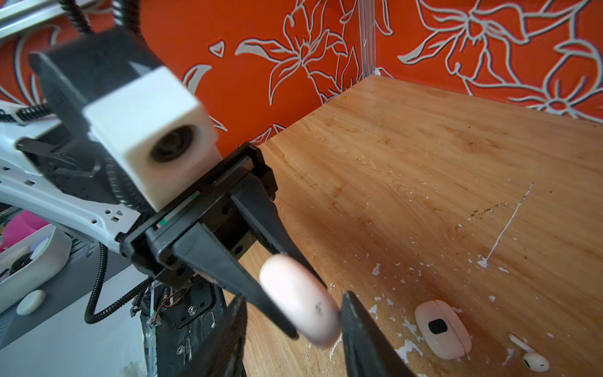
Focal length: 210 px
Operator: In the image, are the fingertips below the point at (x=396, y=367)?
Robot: No
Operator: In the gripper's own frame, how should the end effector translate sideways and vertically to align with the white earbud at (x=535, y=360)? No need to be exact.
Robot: Right: 25 centimeters, then down: 16 centimeters
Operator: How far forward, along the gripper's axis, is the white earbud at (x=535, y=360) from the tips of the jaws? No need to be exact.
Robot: 6 centimeters
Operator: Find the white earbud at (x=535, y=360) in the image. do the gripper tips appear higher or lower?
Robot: Higher
